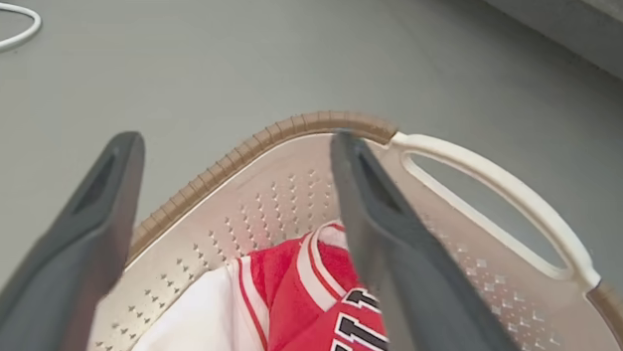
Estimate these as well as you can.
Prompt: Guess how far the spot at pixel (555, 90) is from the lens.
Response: 18.7 inches

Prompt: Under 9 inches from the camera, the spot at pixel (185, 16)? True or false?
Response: false

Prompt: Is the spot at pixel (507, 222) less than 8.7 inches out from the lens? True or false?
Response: false

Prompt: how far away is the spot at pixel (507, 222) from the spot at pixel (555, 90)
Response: 5.7 inches

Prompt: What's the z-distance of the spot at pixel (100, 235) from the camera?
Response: 3.0 inches

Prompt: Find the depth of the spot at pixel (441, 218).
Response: 11.5 inches

